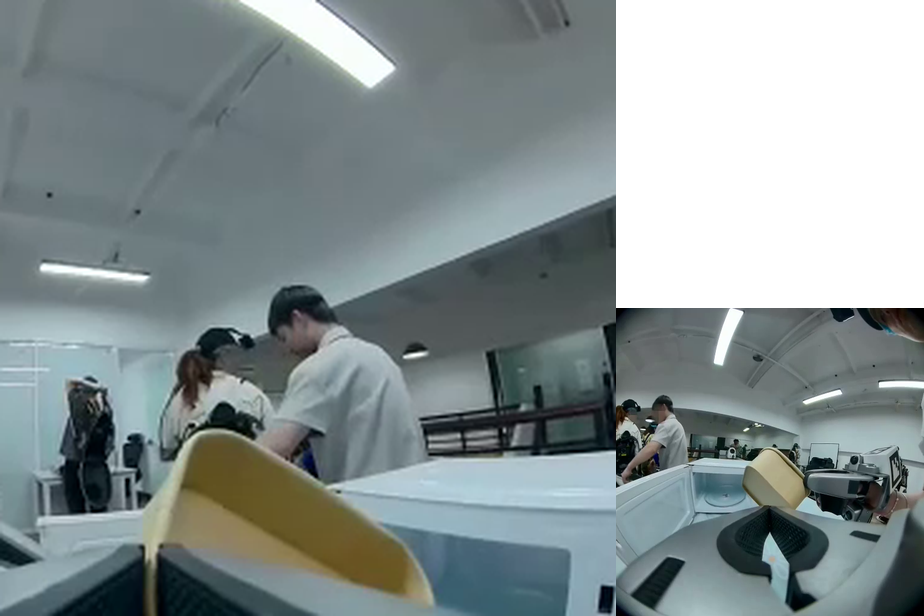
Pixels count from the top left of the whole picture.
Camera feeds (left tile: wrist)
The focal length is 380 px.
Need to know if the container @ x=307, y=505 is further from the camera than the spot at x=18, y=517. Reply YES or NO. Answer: NO
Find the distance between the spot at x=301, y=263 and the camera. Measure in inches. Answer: About 159.6 in.
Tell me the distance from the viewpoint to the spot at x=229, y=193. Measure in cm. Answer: 427.6 cm or so.
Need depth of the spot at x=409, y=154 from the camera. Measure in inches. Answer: Approximately 131.6 in.
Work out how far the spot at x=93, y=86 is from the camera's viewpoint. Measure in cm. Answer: Maybe 249.0 cm.
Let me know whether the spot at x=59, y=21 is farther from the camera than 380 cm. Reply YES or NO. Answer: NO
